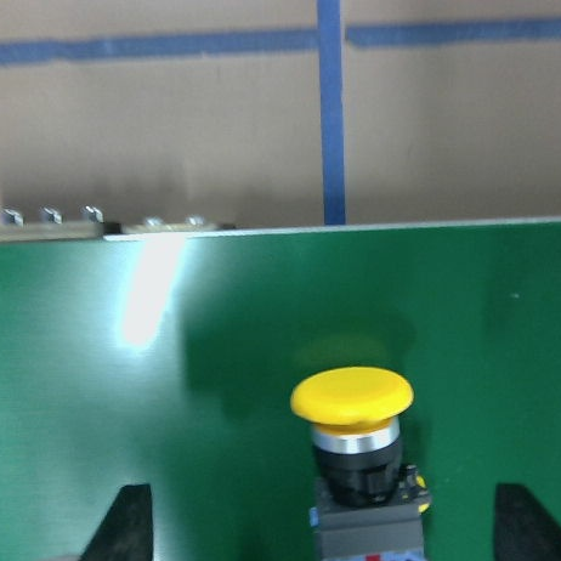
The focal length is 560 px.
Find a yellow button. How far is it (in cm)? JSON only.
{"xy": [356, 397], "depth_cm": 18.0}
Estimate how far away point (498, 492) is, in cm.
14.3
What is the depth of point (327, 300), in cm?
19.7
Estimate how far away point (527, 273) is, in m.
0.195
